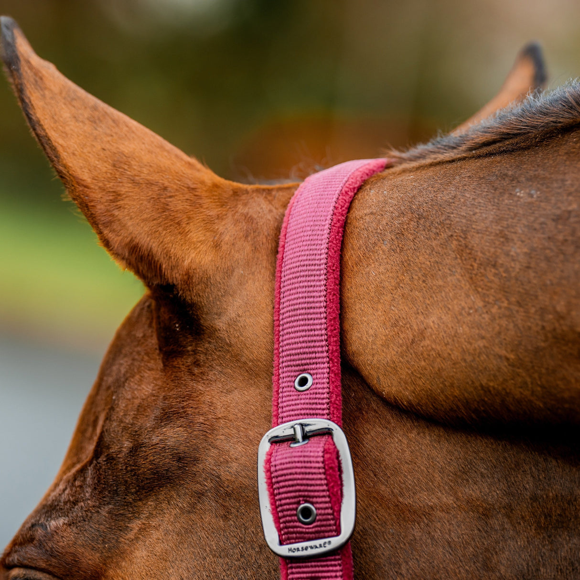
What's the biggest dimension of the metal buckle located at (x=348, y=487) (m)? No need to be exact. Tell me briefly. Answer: around 0.06 m
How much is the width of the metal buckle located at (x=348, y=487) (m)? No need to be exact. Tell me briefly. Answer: Maybe 0.04 m.
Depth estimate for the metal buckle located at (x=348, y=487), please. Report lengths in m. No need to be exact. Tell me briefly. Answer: Maybe 0.32 m.
